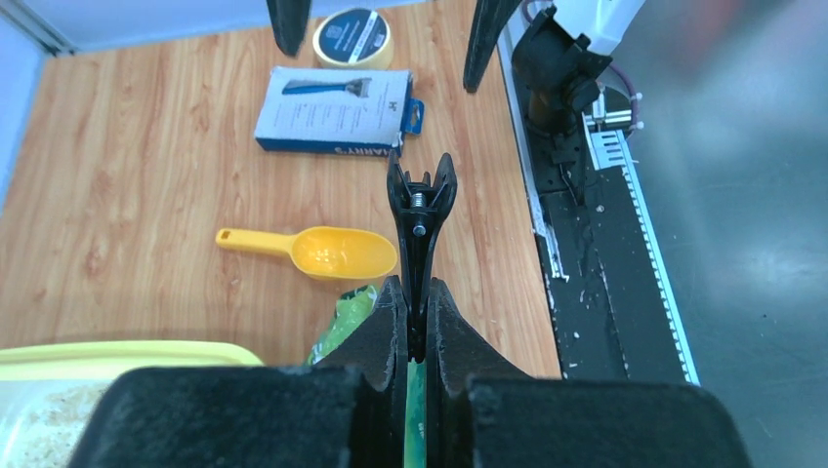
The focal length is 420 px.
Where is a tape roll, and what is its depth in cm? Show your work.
Pixel: (351, 36)
Edges: (313, 37), (392, 39)
Size in the image = √((392 − 313)² + (39 − 37)²) = 79 px
Real size ≈ 10.9 cm
Depth = focal length × real size ÷ size in the image = 420 × 10.9 ÷ 79 = 57.9 cm
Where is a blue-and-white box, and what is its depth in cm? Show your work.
Pixel: (335, 111)
Edges: (261, 109), (422, 113)
Size in the image = √((422 − 261)² + (113 − 109)²) = 161 px
Real size ≈ 21.0 cm
Depth = focal length × real size ÷ size in the image = 420 × 21.0 ÷ 161 = 54.8 cm
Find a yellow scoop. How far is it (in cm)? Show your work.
Pixel: (335, 253)
Edges: (305, 273), (307, 229)
Size in the image = √((307 − 305)² + (273 − 229)²) = 44 px
Real size ≈ 5.1 cm
Depth = focal length × real size ÷ size in the image = 420 × 5.1 ÷ 44 = 48.7 cm
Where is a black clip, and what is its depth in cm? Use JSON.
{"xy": [421, 200], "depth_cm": 14.9}
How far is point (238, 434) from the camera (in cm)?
3.0
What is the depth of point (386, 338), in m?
0.091
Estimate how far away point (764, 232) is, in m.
0.460
